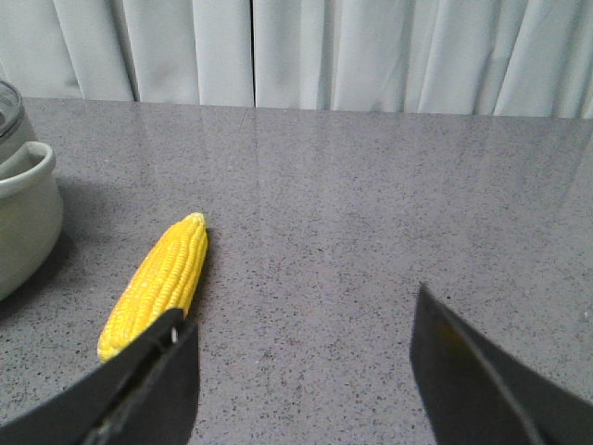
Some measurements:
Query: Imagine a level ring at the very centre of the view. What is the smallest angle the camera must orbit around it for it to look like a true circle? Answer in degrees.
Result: 54°
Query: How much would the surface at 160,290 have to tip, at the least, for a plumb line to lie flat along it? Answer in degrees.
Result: 71°
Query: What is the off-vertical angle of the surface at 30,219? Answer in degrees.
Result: 3°
